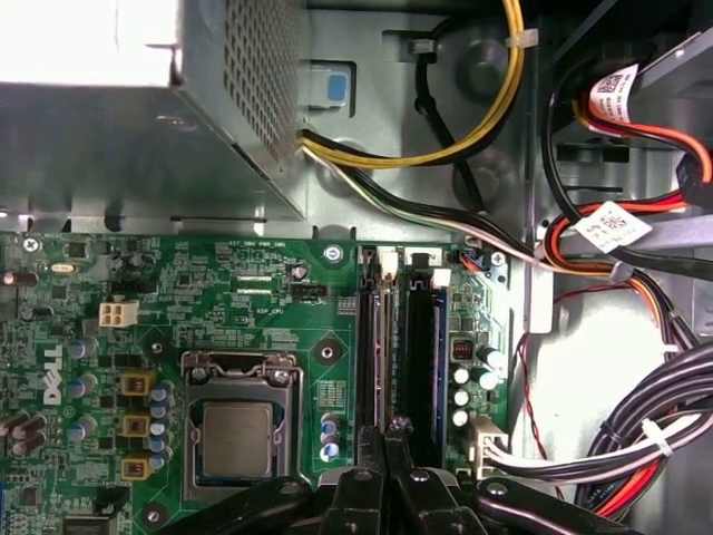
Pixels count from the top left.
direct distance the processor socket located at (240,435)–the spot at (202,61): 16 cm.
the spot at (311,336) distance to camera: 20 cm.
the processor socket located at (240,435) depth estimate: 19 cm.
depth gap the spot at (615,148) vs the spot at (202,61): 14 cm.
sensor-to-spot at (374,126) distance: 21 cm.
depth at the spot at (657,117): 16 cm.
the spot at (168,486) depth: 19 cm.
